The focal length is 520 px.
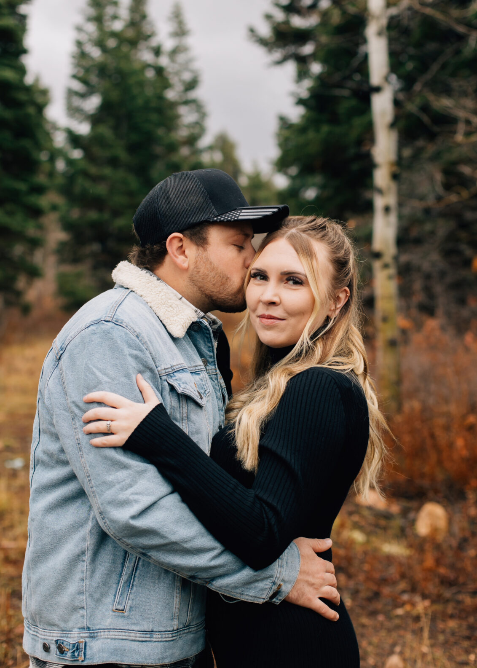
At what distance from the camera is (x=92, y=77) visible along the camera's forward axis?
21927 mm

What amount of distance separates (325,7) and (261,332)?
782 cm

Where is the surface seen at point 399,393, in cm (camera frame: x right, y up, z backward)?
(216, -80, -698)

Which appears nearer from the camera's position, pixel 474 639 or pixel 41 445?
pixel 41 445

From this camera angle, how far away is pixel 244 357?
1120cm

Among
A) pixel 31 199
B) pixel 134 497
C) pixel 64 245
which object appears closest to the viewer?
pixel 134 497

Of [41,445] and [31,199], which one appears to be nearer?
[41,445]

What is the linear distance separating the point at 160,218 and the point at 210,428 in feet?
2.86

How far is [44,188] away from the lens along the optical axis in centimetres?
1537

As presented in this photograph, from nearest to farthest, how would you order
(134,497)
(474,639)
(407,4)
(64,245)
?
(134,497) → (474,639) → (407,4) → (64,245)

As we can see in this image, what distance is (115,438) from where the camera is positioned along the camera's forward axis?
1538mm

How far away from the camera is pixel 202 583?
164 centimetres

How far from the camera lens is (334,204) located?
1192 centimetres

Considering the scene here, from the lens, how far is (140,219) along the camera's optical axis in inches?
85.7

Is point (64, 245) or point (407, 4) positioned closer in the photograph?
point (407, 4)

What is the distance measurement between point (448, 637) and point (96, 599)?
3.13 meters

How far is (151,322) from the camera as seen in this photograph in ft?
6.03

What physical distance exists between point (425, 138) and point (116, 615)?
10890mm

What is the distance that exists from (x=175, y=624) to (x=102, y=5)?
88.9ft

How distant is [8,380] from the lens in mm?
12188

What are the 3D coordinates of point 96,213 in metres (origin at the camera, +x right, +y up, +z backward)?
(-5.23, 4.44, -19.19)

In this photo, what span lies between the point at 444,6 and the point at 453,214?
4688 mm

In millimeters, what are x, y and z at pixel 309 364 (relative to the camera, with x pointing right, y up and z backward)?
(272, -118, -1999)
